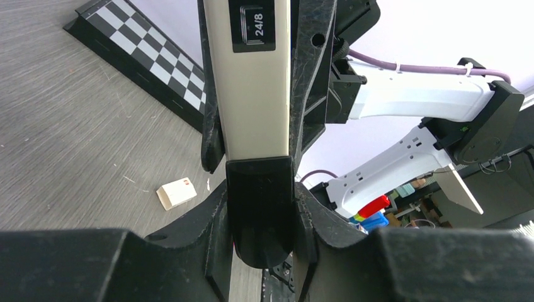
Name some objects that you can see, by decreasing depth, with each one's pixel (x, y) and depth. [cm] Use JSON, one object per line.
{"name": "black and white checkerboard", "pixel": [117, 19], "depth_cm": 45.2}
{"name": "small white block", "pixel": [170, 195], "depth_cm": 37.1}

